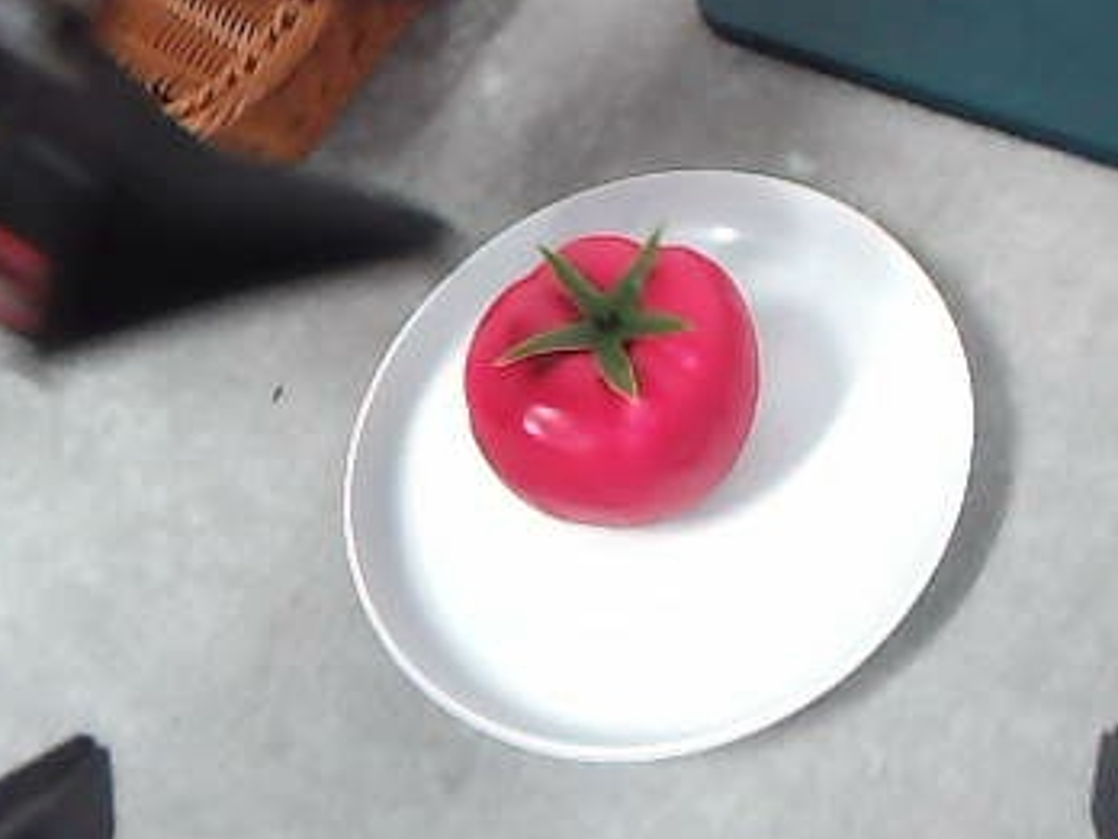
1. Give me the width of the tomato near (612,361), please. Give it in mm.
I'd estimate 77mm.
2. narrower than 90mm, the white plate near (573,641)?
No
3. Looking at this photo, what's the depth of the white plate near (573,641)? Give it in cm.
I'd say 40.9cm.
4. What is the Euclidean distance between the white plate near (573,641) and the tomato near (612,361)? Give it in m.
approx 0.087m
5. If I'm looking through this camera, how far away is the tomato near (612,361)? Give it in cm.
Roughly 37.1cm from the viewpoint.
